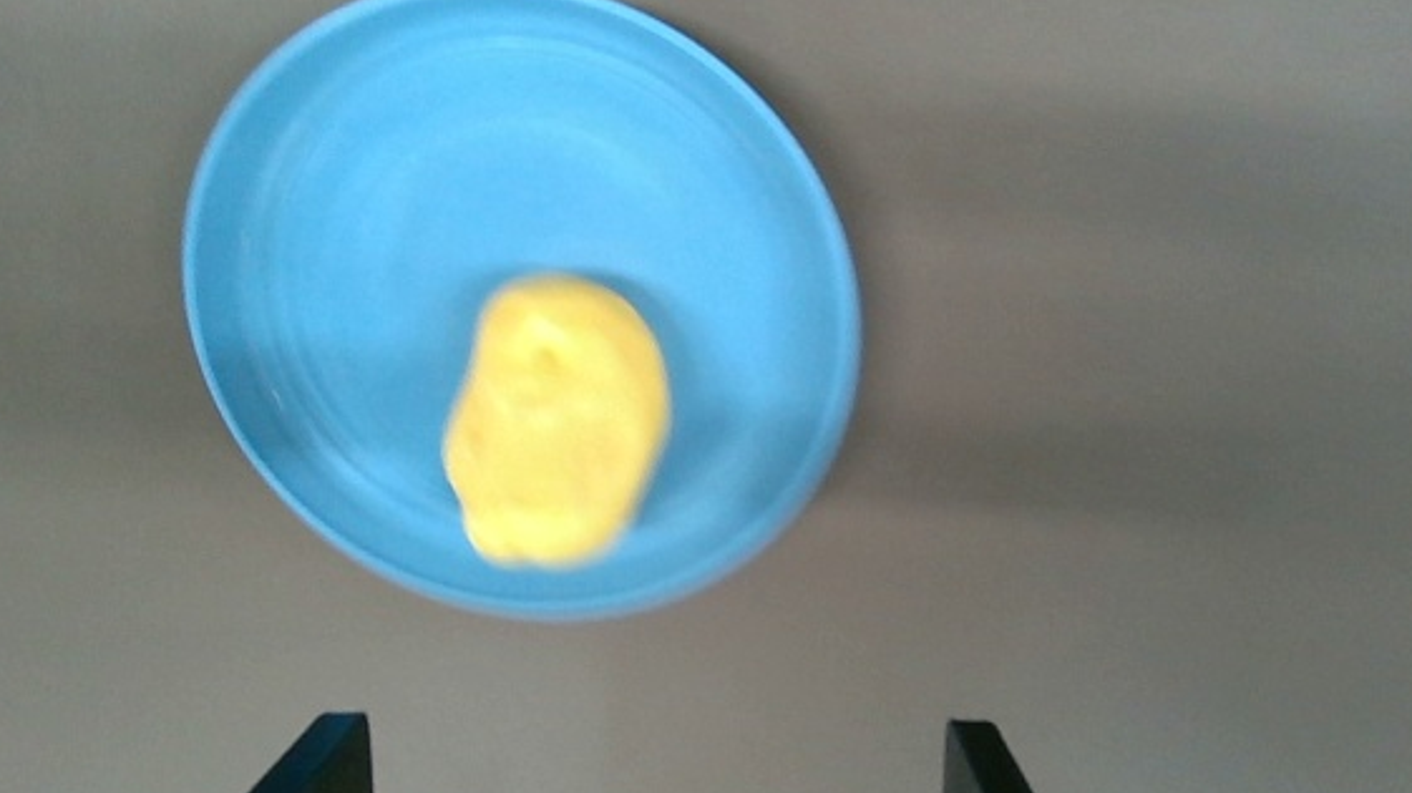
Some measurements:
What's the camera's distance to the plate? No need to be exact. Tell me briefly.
Roughly 278 millimetres.
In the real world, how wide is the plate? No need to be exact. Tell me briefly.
The plate: about 200 millimetres.
